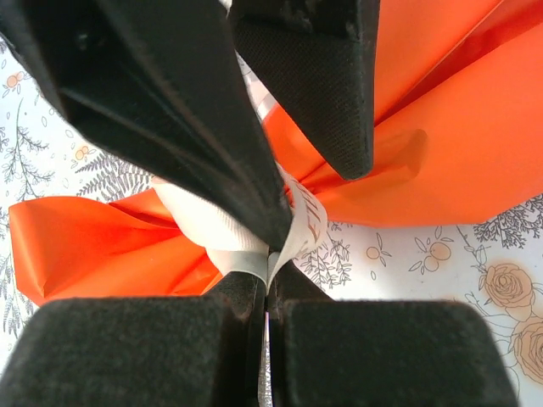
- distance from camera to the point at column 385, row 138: 16.9 centimeters
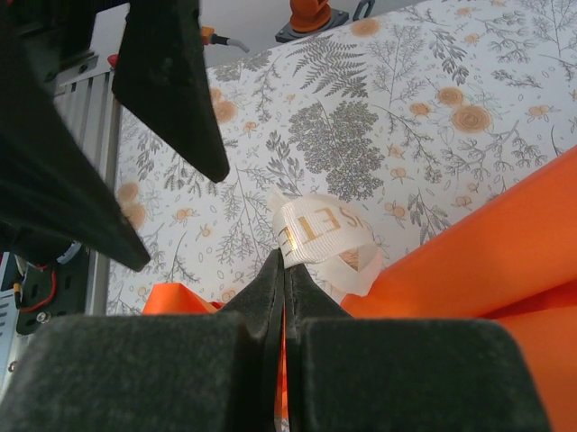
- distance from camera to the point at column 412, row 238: 33.7 centimeters
